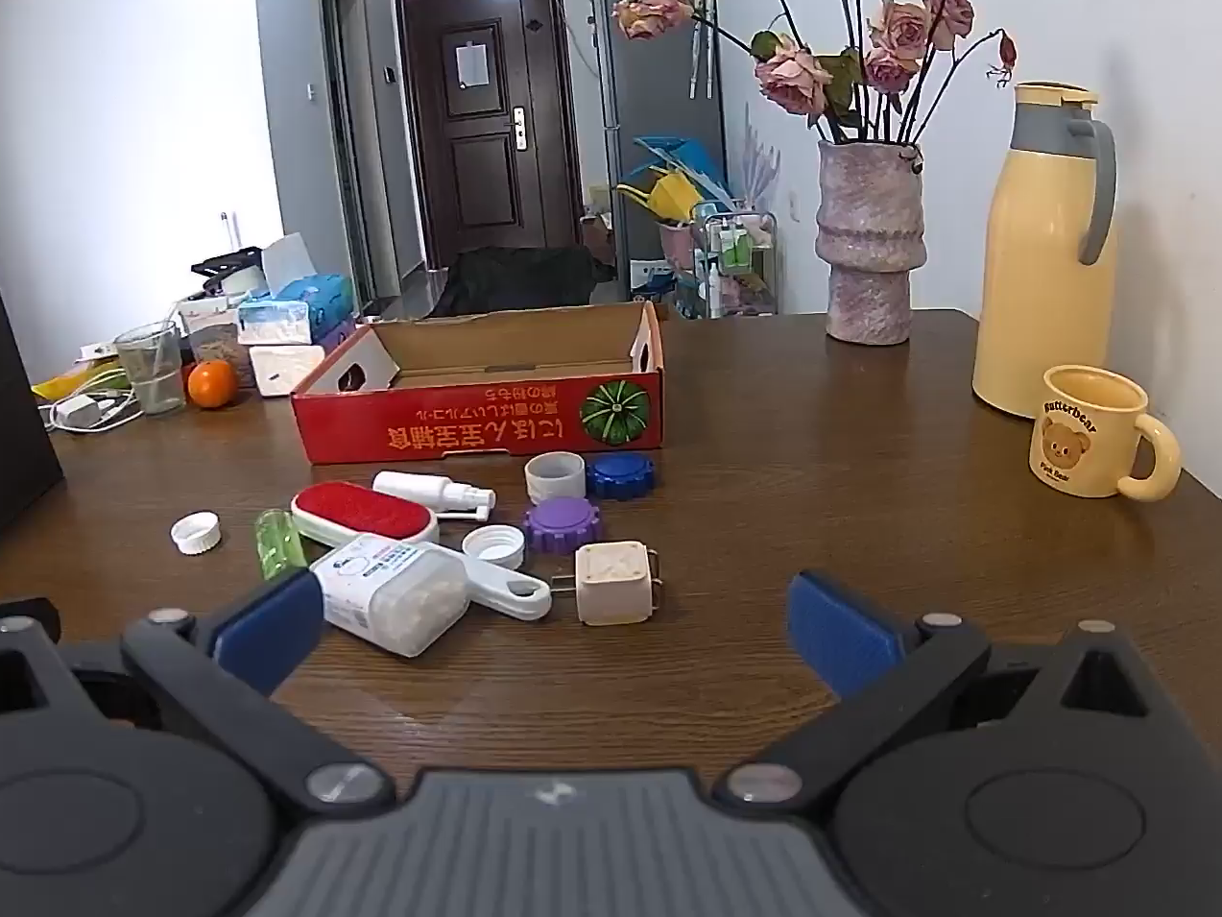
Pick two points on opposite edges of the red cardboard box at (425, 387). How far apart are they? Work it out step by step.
Real size ≈ 32.6 cm
Edges: (292, 395), (662, 374)
Apparent size = sqrt((662 - 292)^2 + (395 - 374)^2) = 371 px
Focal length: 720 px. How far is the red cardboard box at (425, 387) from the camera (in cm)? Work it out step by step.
Depth = focal length * real size / apparent size = 720 * 32.6 / 371 = 63.3 cm
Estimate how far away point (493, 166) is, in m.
4.889
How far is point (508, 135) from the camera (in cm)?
479.1
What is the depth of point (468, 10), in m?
4.438
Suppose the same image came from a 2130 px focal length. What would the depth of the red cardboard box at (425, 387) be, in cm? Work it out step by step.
Depth = focal length * real size / apparent size = 2130 * 32.6 / 371 = 187.2 cm
